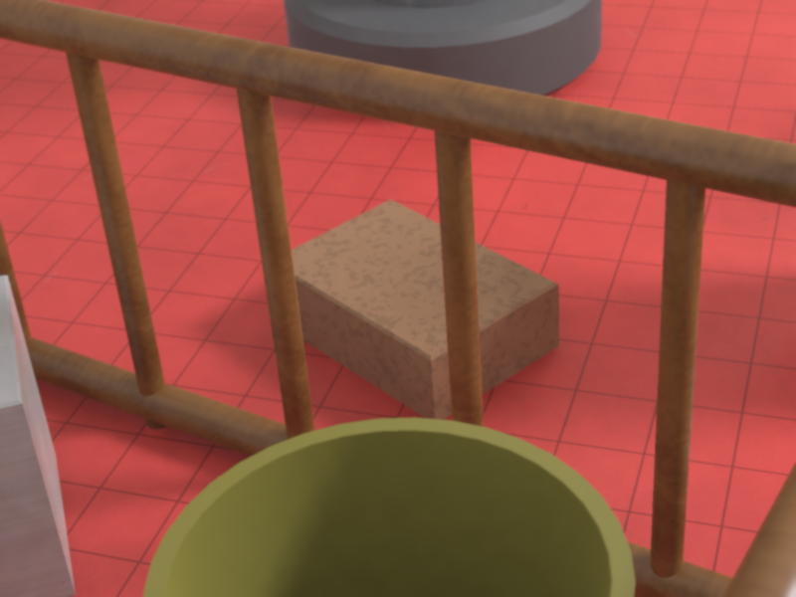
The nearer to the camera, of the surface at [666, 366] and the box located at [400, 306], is the surface at [666, 366].
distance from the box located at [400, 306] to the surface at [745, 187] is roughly 0.153 m
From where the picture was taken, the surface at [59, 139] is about 0.538 m away.
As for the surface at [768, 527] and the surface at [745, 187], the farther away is the surface at [745, 187].
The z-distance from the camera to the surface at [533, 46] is 0.519 m.
